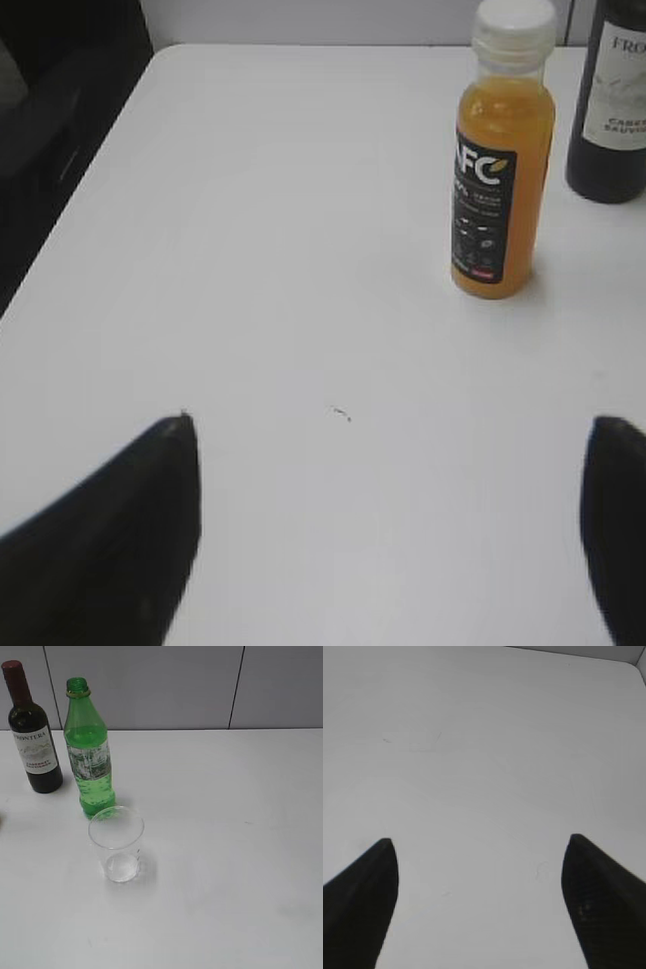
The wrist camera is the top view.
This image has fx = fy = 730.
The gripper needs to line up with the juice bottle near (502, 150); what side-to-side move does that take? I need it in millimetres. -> 62 to the right
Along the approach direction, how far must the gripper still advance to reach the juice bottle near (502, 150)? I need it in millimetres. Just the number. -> 281
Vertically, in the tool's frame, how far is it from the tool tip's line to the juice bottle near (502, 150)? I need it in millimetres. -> 1 up
